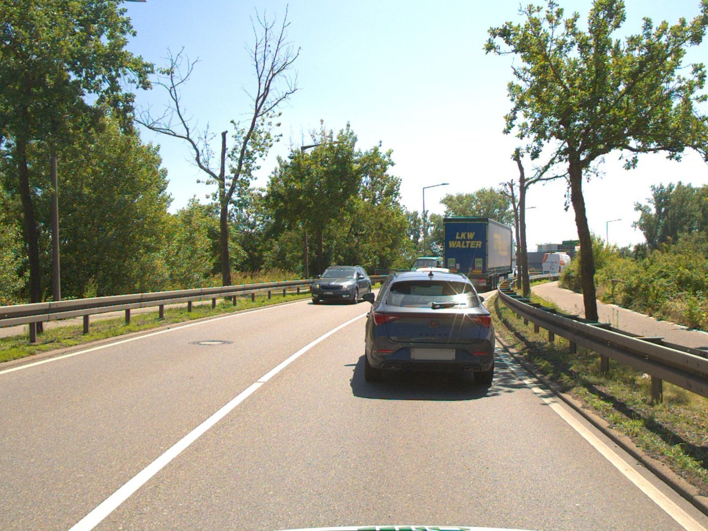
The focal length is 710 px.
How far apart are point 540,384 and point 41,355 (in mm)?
7677

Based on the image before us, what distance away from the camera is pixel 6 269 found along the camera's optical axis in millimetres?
22274

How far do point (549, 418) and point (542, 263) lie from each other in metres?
67.5

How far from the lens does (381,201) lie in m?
60.9

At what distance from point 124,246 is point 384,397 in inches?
869

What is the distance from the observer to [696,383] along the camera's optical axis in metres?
5.86

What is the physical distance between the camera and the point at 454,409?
25.6 feet

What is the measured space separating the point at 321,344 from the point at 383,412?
250 inches

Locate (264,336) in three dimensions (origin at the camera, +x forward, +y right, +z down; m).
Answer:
(15.37, -1.90, 1.44)

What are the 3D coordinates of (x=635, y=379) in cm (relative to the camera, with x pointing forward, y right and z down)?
(902, 359, 139)

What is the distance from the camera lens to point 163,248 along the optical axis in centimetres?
2966

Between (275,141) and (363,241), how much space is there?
2880 cm

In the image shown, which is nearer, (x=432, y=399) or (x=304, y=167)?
(x=432, y=399)

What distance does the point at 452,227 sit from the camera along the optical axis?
40321 mm

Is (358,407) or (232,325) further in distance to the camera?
(232,325)

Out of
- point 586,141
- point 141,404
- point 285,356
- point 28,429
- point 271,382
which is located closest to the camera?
point 28,429

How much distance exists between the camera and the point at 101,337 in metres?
13.8

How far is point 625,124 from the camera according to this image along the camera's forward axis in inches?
534

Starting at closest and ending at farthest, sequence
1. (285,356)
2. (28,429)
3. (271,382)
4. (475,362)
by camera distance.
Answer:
(28,429) < (475,362) < (271,382) < (285,356)

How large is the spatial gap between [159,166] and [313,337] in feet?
53.2

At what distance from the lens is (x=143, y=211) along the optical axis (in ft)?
88.9

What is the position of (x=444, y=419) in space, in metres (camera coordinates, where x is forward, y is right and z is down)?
(7.33, 0.93, 1.51)
